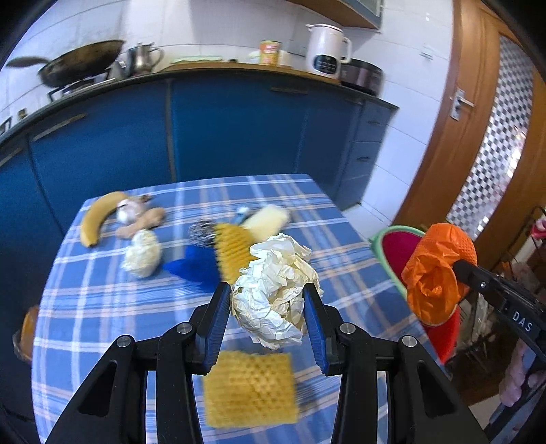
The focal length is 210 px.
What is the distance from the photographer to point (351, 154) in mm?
993

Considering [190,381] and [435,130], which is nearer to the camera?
[190,381]

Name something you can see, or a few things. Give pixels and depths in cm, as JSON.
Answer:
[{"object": "banana", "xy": [99, 219], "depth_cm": 28.7}]

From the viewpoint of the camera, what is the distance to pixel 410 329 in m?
0.221

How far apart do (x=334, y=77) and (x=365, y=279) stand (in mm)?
898

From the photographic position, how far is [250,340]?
0.668 feet

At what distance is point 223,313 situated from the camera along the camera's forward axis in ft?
0.312

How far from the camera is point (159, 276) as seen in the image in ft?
0.810

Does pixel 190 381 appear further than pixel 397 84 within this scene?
No

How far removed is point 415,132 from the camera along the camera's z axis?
0.920 m

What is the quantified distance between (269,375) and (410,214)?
125.6cm

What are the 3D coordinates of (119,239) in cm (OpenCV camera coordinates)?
(-24.1, 1.0, 28.1)

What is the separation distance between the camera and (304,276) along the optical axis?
0.114 meters

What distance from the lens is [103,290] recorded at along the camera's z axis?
21.2 cm

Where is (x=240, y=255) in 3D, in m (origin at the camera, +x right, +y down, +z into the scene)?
(-0.033, 0.026, 0.248)

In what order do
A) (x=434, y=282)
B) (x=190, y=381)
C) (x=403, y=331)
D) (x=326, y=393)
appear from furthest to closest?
(x=403, y=331), (x=326, y=393), (x=434, y=282), (x=190, y=381)

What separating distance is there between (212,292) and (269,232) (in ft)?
0.390

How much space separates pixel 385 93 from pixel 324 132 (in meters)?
0.705
